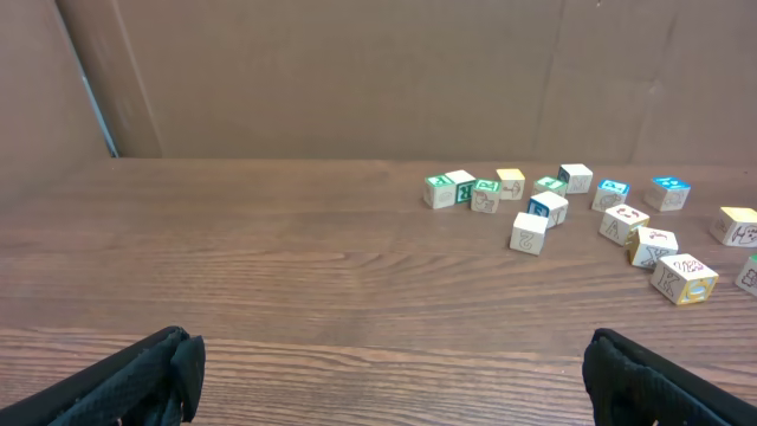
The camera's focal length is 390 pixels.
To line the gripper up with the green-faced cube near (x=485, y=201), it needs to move 12.8 centimetres to the right.
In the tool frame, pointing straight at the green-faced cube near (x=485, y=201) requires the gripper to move down.
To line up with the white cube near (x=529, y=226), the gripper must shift right.
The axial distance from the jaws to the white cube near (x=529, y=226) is 26.9 centimetres.
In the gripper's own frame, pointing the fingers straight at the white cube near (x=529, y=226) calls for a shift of 15.0 centimetres to the right and 10.8 centimetres down.
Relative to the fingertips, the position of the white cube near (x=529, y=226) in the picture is higher.
